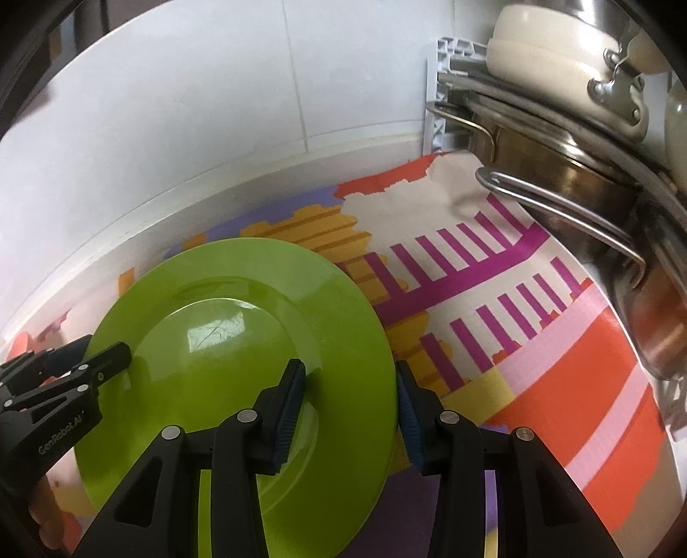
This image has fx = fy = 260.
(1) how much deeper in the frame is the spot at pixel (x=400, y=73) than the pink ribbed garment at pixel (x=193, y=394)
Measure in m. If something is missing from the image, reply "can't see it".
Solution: can't see it
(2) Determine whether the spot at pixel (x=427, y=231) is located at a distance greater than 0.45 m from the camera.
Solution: No.
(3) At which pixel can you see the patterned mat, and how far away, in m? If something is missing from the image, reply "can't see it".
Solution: (x=536, y=343), 0.144 m
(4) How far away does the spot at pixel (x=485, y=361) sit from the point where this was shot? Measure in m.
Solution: About 0.143 m.
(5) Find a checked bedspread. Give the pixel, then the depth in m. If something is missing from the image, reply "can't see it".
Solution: can't see it
